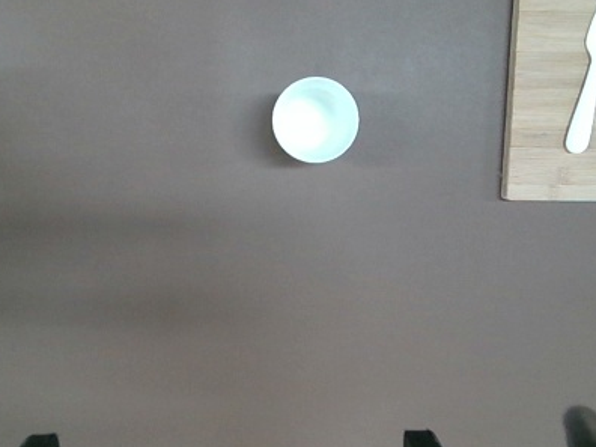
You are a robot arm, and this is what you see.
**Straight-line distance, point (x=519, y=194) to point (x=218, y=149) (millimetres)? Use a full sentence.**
Measured point to point, point (x=519, y=194) and point (x=218, y=149) are 314mm apart.

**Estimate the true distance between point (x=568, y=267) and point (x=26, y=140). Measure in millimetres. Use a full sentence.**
The vector from point (x=568, y=267) to point (x=26, y=140) has a length of 588mm.

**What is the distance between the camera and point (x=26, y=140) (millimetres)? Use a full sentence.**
Looking through the camera, point (x=26, y=140) is about 590mm away.

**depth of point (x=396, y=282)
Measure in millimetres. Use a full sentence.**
From the lens, point (x=396, y=282) is about 630mm away.

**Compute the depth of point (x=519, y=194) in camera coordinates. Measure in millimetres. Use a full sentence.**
Relative to the camera, point (x=519, y=194) sits at a depth of 610mm.

